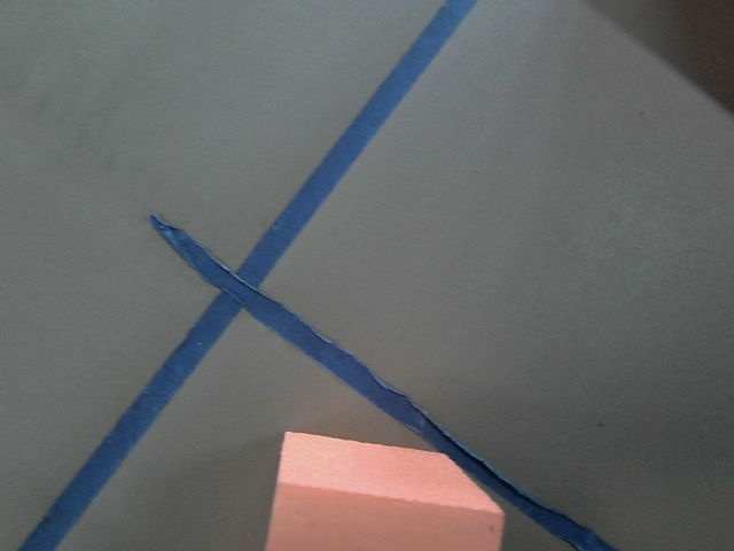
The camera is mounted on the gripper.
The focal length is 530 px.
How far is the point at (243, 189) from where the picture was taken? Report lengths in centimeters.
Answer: 19.9 centimeters
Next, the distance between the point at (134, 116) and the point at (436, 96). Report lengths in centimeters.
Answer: 11.5 centimeters
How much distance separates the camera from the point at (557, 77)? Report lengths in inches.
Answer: 8.7 inches
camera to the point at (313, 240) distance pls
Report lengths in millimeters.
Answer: 201 millimeters
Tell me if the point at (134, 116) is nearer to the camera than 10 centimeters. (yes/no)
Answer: no
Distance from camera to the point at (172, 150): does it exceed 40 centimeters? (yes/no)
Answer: no
